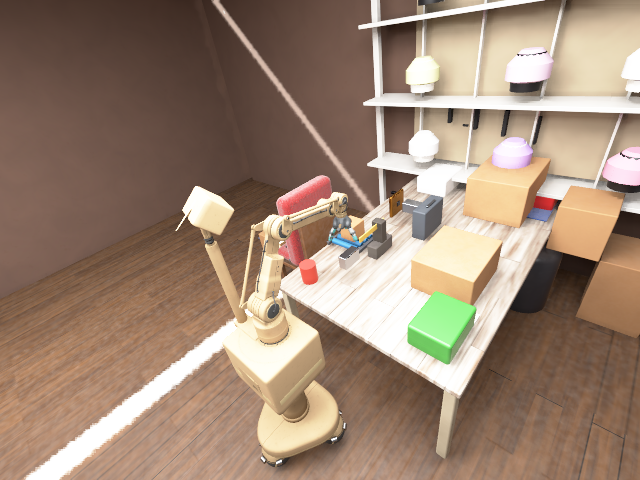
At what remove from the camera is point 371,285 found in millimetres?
1968

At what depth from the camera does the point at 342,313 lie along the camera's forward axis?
1812mm

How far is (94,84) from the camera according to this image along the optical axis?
379.6cm

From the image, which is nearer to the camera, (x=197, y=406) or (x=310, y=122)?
(x=197, y=406)

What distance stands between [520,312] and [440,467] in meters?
1.382

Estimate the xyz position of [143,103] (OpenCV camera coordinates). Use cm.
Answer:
(-238.2, -184.2, 422.6)

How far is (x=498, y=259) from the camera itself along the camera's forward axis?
1853 millimetres

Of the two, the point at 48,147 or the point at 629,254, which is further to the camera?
the point at 48,147

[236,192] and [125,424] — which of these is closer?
[125,424]

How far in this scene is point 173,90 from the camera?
4.447 meters

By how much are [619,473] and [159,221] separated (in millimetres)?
5365

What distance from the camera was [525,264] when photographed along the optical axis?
1.921m

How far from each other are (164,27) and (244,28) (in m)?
1.116

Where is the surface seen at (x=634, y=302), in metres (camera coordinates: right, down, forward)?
(2.081, 0.414, 2.072)

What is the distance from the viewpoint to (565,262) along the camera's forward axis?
2768 mm

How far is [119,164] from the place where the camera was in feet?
13.878

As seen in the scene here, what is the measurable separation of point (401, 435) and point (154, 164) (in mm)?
4543

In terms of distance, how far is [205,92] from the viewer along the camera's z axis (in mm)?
4777

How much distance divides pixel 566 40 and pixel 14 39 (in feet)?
16.224

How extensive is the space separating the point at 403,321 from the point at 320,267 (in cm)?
71.0

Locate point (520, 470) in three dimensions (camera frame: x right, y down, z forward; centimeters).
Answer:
(107.1, 123.1, 167.2)

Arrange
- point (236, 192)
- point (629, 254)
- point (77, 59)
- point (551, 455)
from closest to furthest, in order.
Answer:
point (551, 455)
point (629, 254)
point (77, 59)
point (236, 192)

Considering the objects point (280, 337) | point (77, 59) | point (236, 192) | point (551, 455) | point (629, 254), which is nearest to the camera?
point (280, 337)
